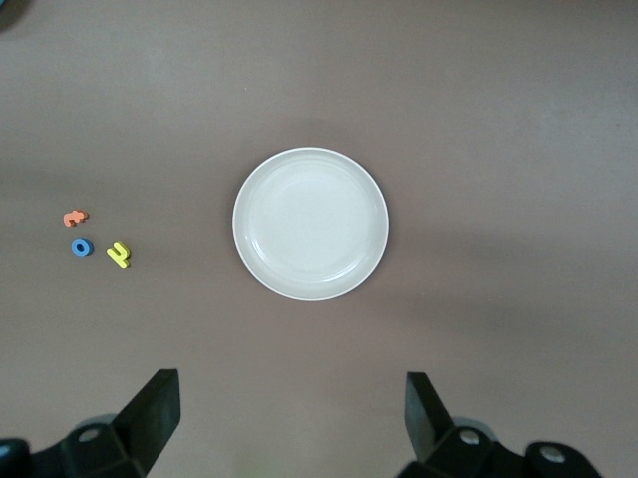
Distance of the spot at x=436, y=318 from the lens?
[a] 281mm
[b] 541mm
[b]
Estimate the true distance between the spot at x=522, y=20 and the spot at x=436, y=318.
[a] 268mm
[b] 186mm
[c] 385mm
[c]
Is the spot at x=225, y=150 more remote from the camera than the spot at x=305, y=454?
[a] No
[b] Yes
[a]
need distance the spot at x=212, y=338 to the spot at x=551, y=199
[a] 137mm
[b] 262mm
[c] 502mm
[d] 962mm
[c]
